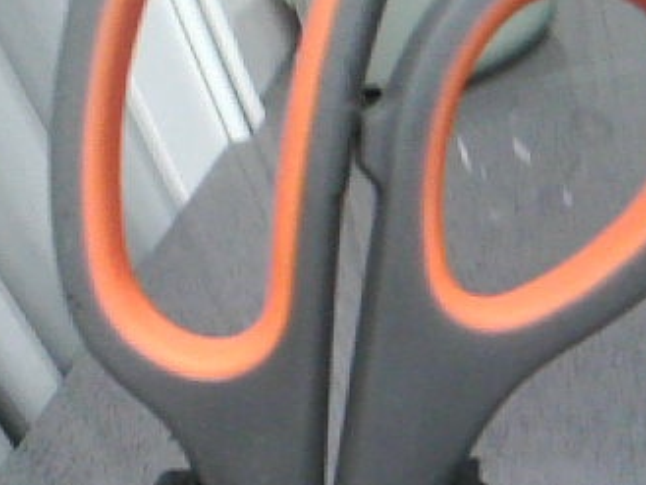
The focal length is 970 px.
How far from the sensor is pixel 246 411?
0.324 ft

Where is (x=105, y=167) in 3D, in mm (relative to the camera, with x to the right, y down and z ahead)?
(-22, -7, 97)

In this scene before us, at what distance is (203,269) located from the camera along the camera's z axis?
0.745 m

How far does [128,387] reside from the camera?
10.0 cm

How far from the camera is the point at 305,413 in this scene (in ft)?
0.328

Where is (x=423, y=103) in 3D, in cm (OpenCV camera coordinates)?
(1.0, -1.4, 9.6)

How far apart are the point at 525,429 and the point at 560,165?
0.868 ft

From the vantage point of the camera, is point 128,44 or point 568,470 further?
point 568,470

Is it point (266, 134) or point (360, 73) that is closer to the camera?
point (360, 73)

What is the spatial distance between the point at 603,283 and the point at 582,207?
572 millimetres

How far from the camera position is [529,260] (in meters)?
0.621

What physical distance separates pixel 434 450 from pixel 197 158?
0.796m

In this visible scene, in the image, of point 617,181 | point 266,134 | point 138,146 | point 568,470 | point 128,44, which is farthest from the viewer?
point 266,134

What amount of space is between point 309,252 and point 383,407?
0.019m

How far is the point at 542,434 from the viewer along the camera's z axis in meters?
0.493

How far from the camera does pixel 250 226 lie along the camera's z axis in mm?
780

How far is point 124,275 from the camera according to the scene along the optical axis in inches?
3.89

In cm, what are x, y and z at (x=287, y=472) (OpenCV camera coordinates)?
(-0.4, 2.4, 10.2)

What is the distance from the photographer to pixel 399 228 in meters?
0.097

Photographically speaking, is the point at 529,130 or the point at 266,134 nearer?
the point at 529,130

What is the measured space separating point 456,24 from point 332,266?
27 mm

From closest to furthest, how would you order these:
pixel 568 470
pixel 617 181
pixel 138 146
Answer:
pixel 568 470
pixel 617 181
pixel 138 146

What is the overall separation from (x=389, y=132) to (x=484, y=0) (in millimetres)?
16
